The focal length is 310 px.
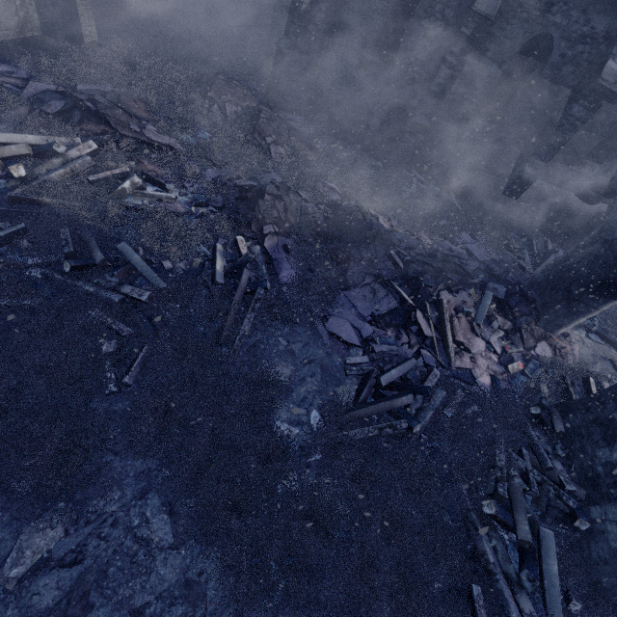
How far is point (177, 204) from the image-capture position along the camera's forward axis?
24.5 feet

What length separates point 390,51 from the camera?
1080 cm

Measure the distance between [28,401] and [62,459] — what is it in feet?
2.87

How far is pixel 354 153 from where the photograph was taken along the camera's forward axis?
1188 cm

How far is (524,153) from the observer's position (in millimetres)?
11219

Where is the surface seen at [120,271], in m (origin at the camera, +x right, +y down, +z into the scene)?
(-3.28, -0.65, 5.36)

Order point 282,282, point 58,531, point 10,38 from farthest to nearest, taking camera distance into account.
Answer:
point 10,38 → point 282,282 → point 58,531

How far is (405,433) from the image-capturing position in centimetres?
560

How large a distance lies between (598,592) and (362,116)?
569 inches

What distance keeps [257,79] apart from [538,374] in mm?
14841

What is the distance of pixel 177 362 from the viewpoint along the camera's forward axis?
5180 mm

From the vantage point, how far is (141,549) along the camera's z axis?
3.86 m

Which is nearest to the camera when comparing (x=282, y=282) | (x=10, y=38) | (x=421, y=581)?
(x=421, y=581)

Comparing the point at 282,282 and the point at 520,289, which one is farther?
the point at 520,289

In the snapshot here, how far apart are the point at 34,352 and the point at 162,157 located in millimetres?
5573

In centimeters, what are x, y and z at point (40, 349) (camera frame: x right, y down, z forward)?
(-384, 59, 443)

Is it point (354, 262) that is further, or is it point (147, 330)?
point (354, 262)

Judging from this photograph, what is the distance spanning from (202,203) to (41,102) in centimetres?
465

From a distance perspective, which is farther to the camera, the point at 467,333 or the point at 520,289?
the point at 520,289

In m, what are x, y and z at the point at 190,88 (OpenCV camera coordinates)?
(-4.05, -7.56, 10.59)

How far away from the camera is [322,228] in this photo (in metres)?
8.14

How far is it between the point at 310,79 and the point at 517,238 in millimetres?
9828

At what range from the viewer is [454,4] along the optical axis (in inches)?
370
